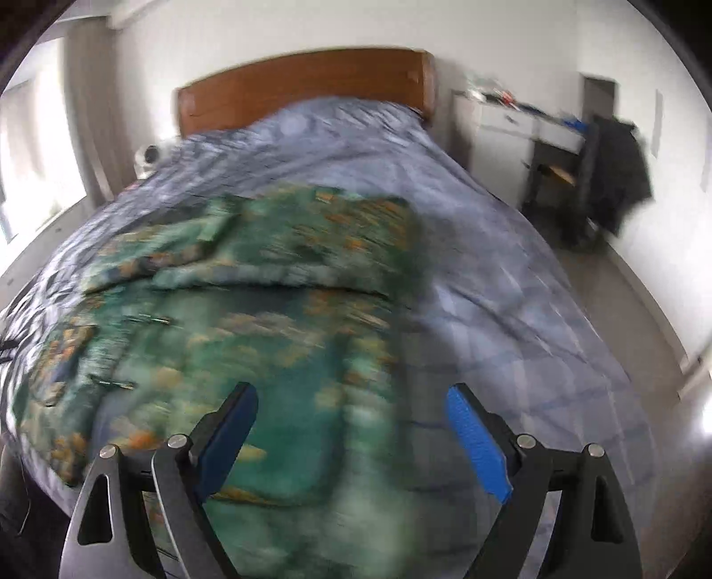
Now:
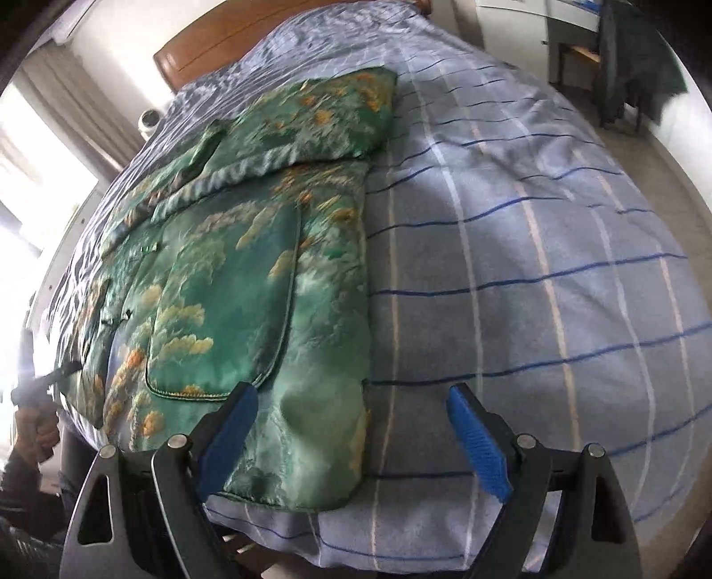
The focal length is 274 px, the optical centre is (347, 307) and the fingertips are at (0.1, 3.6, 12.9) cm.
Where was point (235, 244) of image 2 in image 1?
[278, 359]
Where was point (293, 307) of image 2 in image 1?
[347, 433]
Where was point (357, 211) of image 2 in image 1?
[396, 358]
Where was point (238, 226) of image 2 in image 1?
[277, 340]
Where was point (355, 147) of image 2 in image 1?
[384, 286]
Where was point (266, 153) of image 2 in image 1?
[298, 266]
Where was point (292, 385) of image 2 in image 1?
[358, 497]
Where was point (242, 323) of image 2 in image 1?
[295, 439]
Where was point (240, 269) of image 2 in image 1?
[286, 387]
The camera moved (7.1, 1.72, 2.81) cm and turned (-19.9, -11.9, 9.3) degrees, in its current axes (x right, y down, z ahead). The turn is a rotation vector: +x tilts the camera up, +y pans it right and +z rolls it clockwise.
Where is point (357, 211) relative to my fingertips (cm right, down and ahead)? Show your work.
Same point in image 1: (396, 358)
Lens distortion: small
Without the rotation = (396, 358) rotated by (19.9, 11.9, -9.3) degrees = (459, 248)
Disparity in x = 459 - 357 = 102 px
Pixels from centre = 459 - 347 = 112 px
Depth = (focal length · move right - pixels from centre · move ahead) / disparity = (274 · 7.1 - 112 · 2.81) / 102 = (1945.4 - 314.72) / 102 = 1630.68 / 102 = 16.0 cm
Right of the camera ≈ 0.6 cm
Down from the camera ≈ -5.9 cm
From the fingertips = (right, down, depth) - fingertips = (0.6, -5.9, 16.0) - (0.1, 3.6, 12.9) = (0.5, -9.5, 3.1) cm
Would closing now pinch that exact spot? no
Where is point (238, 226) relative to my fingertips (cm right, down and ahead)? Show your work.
Same point in image 1: (277, 340)
Lens distortion: too large to triangulate
Depth by eye ≈ 18.3 cm
Right of the camera ≈ -8.0 cm
Down from the camera ≈ -6.0 cm
From the fingertips = (right, down, depth) - fingertips = (-8.0, -6.0, 18.3) - (0.1, 3.6, 12.9) = (-8.1, -9.6, 5.4) cm
Would closing now pinch that exact spot? no
